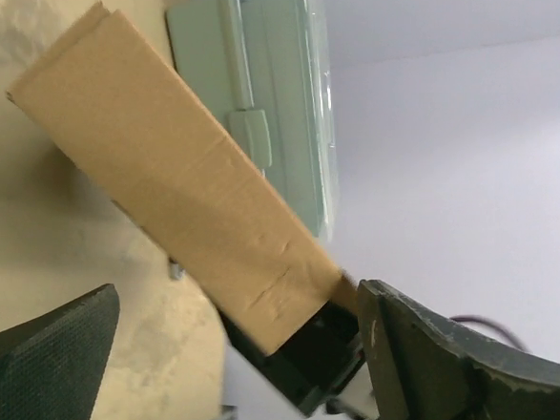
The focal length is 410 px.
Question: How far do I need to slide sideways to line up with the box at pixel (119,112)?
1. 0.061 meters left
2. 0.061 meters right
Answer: 1. 0.061 meters left

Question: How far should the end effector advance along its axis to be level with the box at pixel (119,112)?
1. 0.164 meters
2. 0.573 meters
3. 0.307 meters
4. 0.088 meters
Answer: 4. 0.088 meters

